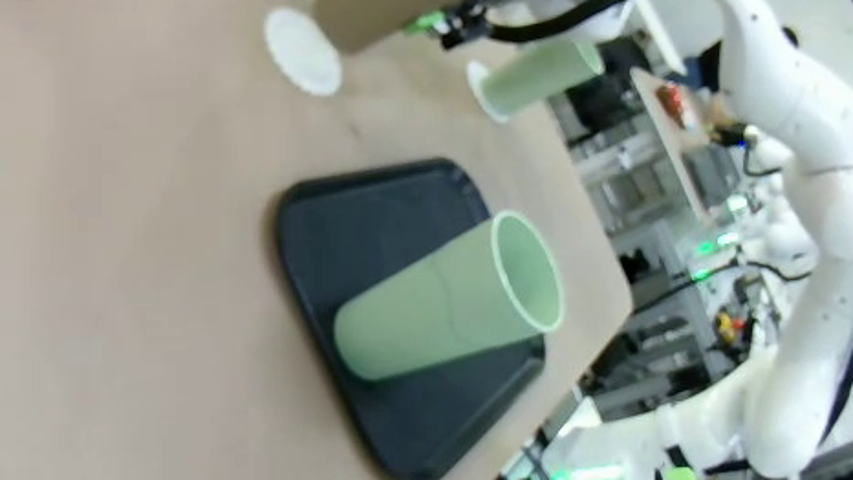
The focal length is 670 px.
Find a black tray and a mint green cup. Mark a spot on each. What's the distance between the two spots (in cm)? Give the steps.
Black tray: pixel (348, 229), depth ≈ 56.8 cm
Mint green cup: pixel (487, 292), depth ≈ 41.3 cm
Offset in the image plane ≈ 11.4 cm
Depth offset = 56.8 - 41.3 = 15.5 cm
Distance = sqrt(offset in the image plane^2 + depth offset^2) = sqrt(11.4^2 + 15.5^2) = 19.2 cm
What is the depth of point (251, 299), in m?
0.46
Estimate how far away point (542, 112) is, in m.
1.10
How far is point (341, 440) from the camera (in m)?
0.47
